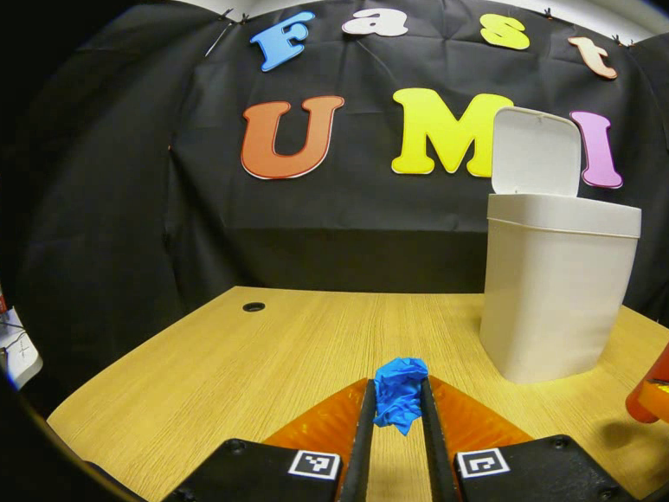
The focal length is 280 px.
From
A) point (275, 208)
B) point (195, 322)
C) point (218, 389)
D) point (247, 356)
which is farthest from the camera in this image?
point (275, 208)

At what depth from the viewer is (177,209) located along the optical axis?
73.7 cm

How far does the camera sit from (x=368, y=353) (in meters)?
0.383

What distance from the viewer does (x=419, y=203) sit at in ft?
2.098

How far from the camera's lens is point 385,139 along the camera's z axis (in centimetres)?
64.6

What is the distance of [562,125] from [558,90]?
49.7 cm

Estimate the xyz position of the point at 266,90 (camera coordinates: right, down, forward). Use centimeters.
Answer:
(-23.8, -54.2, 68.8)

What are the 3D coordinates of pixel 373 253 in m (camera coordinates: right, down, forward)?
(0.094, 0.006, 0.670)

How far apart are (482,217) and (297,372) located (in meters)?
0.569

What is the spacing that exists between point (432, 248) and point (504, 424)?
0.595 m

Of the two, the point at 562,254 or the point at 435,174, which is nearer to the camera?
the point at 562,254

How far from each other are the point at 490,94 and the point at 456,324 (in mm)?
702

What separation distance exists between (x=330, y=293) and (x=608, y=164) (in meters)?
0.916

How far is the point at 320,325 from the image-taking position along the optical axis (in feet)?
1.606

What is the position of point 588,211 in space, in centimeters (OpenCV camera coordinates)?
(24.6, -5.2, 18.5)

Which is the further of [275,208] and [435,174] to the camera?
[275,208]

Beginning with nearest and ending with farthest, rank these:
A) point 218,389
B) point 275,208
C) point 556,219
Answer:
point 556,219
point 218,389
point 275,208

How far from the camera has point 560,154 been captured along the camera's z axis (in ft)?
1.061

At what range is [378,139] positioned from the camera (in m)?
0.649

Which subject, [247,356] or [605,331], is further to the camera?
[247,356]

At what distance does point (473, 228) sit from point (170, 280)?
0.877 metres

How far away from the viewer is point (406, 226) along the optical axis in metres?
0.648

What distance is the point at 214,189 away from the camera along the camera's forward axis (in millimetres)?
730
